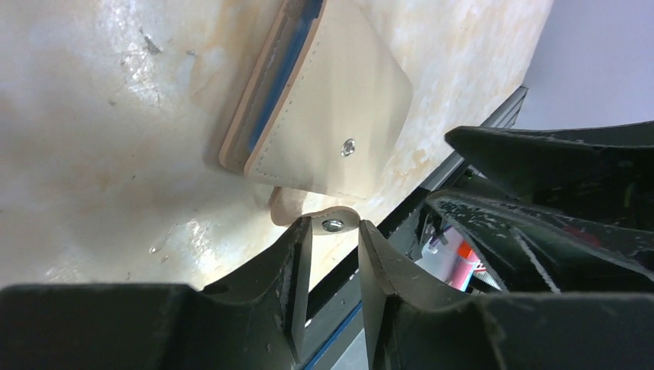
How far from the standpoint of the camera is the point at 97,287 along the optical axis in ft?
0.111

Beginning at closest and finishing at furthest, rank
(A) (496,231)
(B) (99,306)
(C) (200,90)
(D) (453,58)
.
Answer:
(B) (99,306), (C) (200,90), (A) (496,231), (D) (453,58)

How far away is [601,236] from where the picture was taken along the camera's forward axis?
0.407 ft

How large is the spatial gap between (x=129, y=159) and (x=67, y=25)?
0.118ft

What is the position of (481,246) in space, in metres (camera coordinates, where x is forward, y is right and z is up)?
(0.161, 0.072, -0.030)

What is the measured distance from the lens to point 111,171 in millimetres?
93

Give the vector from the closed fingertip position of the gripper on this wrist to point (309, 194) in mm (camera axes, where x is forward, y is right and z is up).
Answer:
(27, -12, 14)

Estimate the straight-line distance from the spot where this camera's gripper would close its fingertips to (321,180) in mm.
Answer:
22

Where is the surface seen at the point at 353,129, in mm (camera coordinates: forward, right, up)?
(152, 10, 25)

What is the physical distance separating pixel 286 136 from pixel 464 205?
8.3cm

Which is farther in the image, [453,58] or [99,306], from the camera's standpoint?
[453,58]

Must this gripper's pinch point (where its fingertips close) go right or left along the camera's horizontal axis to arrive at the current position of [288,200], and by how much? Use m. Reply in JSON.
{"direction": "left", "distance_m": 0.021}

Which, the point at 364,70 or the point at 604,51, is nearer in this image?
the point at 364,70

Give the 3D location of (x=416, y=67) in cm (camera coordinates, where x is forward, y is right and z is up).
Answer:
(21.8, 5.5, 7.7)

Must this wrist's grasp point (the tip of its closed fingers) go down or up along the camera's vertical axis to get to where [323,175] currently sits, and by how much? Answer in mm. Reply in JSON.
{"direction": "up", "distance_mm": 24}

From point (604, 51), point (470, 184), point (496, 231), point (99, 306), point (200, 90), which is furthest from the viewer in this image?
point (604, 51)

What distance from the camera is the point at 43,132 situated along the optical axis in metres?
0.078

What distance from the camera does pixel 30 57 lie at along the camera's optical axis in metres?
0.070

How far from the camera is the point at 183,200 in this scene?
0.384 feet

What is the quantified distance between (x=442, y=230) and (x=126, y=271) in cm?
38.8

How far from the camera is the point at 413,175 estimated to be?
0.305 m

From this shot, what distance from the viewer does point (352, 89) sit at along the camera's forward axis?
138mm

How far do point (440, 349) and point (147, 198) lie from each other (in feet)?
0.319

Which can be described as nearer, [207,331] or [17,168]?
[207,331]

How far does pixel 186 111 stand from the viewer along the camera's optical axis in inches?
4.08

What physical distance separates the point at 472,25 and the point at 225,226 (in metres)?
0.248

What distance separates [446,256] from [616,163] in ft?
1.795
